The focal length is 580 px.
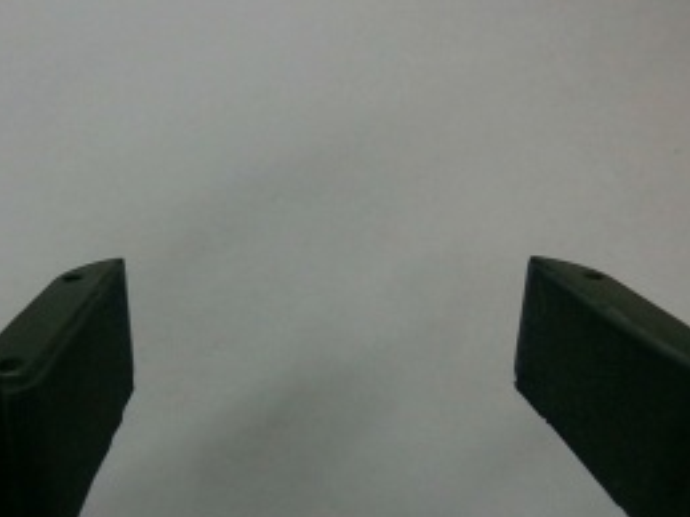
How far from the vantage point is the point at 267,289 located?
156mm

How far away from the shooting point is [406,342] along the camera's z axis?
0.151 m

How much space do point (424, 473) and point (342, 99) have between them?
116 millimetres

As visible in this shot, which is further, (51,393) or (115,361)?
(115,361)

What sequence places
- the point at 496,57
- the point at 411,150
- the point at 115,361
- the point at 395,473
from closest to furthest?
the point at 115,361 → the point at 395,473 → the point at 411,150 → the point at 496,57

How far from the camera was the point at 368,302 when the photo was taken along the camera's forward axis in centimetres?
15.6

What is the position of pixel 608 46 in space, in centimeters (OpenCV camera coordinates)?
(8.9, -7.2, 20.6)

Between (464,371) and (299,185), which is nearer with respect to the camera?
(464,371)

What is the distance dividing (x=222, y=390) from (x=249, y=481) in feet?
0.074

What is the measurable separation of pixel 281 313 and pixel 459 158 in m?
0.073

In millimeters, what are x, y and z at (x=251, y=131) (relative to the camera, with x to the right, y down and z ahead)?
(-30, -40, 181)

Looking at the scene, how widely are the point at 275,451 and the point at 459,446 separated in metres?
0.043

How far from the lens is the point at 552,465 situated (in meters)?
0.139

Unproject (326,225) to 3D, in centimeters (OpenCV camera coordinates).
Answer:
(-0.6, -1.0, 16.7)

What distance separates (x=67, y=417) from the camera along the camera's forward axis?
71 mm

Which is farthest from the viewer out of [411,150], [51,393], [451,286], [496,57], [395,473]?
[496,57]

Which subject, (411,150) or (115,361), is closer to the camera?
(115,361)

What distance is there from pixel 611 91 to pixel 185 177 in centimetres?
13.9

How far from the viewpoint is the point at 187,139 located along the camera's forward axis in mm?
179

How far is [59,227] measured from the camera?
0.161m

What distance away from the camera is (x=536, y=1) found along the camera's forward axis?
216mm

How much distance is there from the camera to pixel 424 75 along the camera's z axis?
0.196 metres

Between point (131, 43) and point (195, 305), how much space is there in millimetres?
106
